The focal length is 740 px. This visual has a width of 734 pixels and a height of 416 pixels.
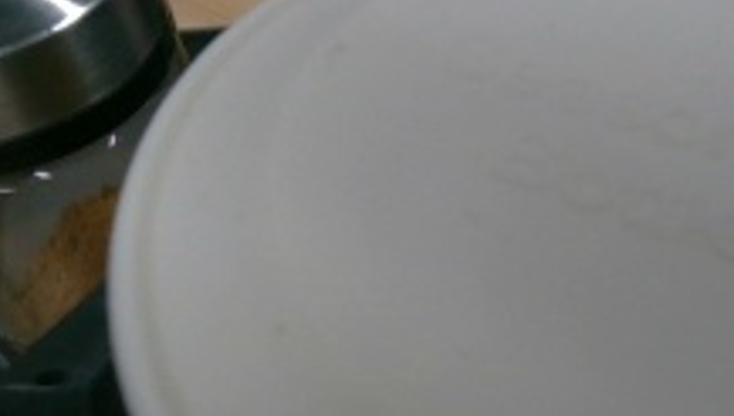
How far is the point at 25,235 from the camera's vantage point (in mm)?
131

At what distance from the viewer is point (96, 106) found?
0.405 feet

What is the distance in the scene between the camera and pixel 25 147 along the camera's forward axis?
12.0cm

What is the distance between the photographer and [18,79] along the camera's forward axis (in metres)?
0.113

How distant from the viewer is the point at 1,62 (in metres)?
0.110

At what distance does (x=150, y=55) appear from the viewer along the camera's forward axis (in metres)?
0.129

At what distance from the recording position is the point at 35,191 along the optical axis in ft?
0.414
